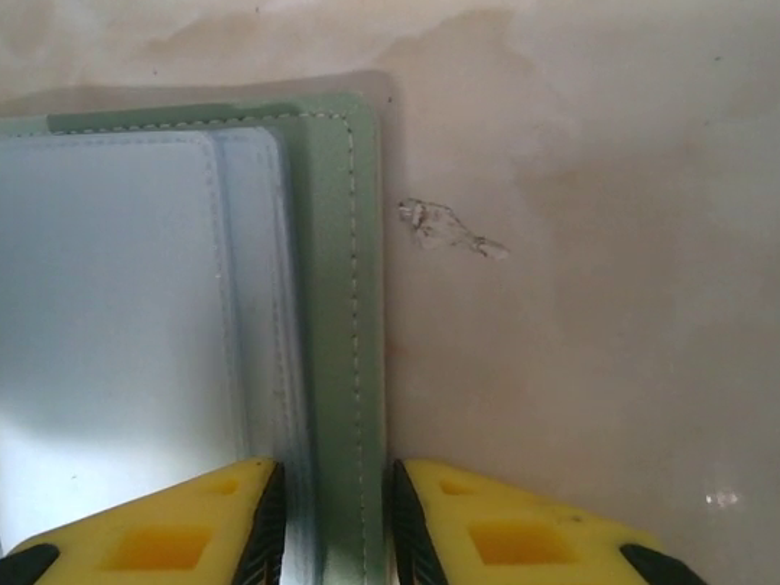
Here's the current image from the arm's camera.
Prompt: Is the small scuff at 434,224 within 3 cm of the gripper's line of approach? Return a boolean.
Response: False

Prompt: By how much should the gripper move forward to bring its tips level with the small scuff at 434,224?
Response: That'd be 0.9 cm.

